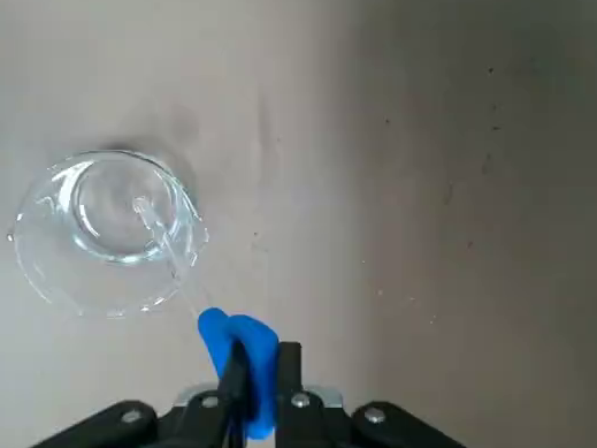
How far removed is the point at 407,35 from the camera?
1.292 ft

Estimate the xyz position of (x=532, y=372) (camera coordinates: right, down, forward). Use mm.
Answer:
(269, 171, 521)

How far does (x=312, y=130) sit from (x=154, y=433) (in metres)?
0.31

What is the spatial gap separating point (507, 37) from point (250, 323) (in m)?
0.41

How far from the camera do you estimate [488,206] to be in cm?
45.6

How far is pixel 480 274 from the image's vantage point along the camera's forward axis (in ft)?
1.54

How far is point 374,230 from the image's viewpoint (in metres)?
0.42

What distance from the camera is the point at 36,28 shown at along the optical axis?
305 mm

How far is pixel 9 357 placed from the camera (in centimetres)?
34.2

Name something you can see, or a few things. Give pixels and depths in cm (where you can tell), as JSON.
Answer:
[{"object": "blue-bulbed pipette", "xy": [235, 334], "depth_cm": 15.2}, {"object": "beaker", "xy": [106, 233]}]

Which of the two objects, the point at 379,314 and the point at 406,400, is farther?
the point at 406,400

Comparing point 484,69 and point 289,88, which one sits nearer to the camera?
point 289,88

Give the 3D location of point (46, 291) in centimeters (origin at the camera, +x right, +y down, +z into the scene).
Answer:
(-19.4, 5.2, 34.1)

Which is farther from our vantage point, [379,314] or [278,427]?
[379,314]

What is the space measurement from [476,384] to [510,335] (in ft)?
0.21

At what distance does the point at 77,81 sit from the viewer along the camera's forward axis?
0.32 metres

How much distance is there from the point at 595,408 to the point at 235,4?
625 millimetres

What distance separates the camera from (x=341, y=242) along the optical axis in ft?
1.35
